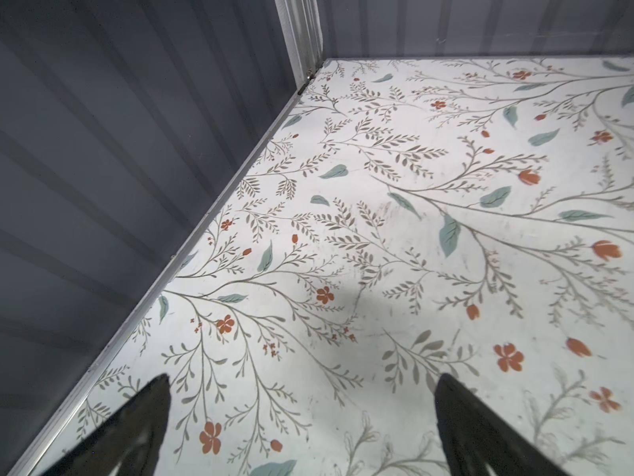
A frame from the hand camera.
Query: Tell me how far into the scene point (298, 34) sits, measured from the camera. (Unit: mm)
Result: About 435 millimeters.
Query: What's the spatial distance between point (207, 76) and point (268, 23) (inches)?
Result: About 5.6 inches.
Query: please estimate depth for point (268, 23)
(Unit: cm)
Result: About 39.0 centimeters.
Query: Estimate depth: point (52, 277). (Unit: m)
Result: About 0.234 meters.
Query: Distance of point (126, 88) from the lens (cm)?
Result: About 24.8 centimeters.
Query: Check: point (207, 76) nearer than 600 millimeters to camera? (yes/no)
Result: Yes.
